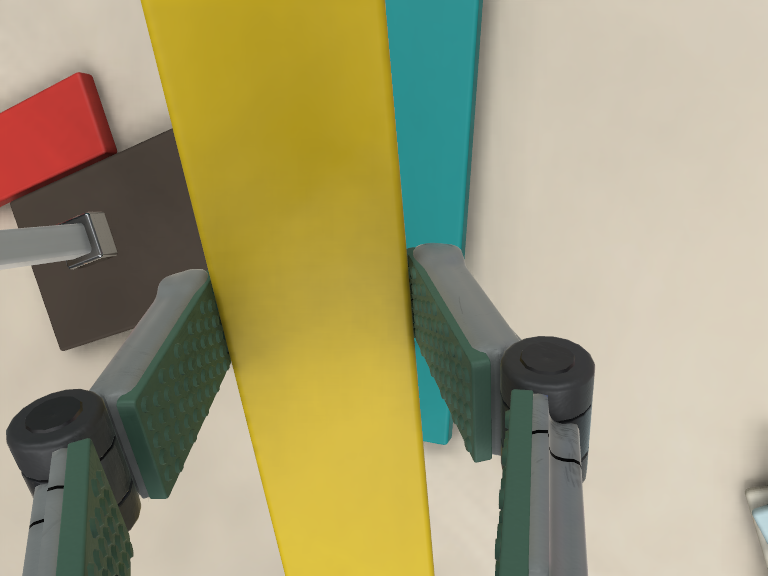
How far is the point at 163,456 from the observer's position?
0.411ft

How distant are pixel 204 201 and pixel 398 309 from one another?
50 mm

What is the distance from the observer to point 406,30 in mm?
290

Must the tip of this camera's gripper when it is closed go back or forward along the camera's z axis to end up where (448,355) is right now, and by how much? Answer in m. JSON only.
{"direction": "back", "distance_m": 0.023}

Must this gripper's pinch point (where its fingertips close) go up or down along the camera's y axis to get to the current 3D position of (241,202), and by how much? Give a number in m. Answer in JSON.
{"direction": "up", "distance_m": 0.026}

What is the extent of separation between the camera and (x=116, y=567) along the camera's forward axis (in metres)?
0.101

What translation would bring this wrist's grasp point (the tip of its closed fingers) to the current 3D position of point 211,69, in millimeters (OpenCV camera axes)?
(-17, -50, -29)

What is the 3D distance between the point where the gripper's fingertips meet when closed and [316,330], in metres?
0.002

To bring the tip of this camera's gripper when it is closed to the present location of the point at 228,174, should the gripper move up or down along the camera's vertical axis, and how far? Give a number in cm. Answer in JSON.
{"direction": "up", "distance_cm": 3.1}

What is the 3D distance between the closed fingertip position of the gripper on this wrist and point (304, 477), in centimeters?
4.9

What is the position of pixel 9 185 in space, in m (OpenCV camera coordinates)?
(-0.212, -0.058, 0.378)

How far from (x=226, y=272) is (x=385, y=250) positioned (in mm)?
36

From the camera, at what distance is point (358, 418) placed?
17.2cm

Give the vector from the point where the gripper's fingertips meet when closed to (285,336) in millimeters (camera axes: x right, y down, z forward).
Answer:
(-8, 4, 1)

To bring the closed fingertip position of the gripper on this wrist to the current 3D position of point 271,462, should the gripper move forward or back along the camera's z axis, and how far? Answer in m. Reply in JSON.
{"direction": "forward", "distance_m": 0.020}

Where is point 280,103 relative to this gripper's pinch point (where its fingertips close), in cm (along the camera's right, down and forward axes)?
(-0.5, -4.4, -2.5)

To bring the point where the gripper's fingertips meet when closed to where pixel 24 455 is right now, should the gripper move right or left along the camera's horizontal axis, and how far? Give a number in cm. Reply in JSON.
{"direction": "left", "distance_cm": 4.2}

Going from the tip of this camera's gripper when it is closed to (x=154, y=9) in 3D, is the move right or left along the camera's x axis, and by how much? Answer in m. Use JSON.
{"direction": "left", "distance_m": 0.026}

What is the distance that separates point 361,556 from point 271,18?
0.489 ft

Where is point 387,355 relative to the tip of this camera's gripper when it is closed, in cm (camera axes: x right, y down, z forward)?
(1.7, 0.9, 0.6)
